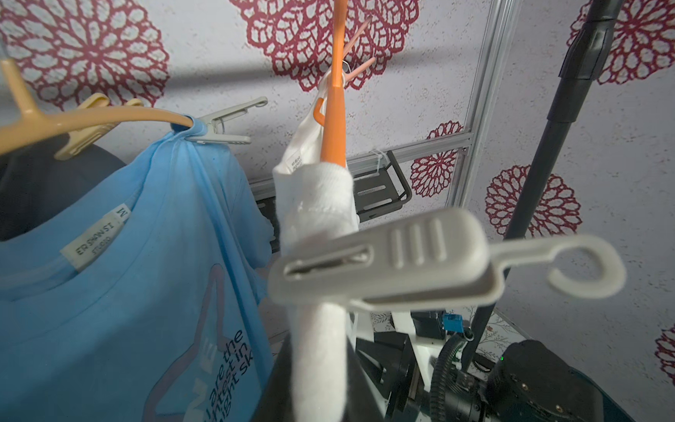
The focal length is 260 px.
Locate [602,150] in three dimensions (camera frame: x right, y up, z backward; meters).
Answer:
(0.508, 0.110, -0.526)

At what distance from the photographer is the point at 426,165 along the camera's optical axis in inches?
28.16

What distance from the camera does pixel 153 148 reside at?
0.629 feet

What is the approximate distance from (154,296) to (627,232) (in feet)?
2.51

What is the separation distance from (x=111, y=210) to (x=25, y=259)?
0.05m

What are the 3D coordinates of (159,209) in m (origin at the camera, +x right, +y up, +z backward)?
(-0.128, 0.001, -0.178)

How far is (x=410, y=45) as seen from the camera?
1.718ft

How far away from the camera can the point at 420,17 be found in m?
0.51

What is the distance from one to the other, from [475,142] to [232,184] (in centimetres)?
68.2

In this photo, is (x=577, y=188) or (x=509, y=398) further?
(x=577, y=188)

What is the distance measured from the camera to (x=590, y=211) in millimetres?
570

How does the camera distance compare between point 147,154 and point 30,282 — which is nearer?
point 30,282

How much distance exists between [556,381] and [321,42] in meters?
0.49

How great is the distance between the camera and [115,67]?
314mm

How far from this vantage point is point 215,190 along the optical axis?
9.71 inches

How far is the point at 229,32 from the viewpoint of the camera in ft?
1.16

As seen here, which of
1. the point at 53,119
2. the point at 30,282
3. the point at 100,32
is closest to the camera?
the point at 53,119
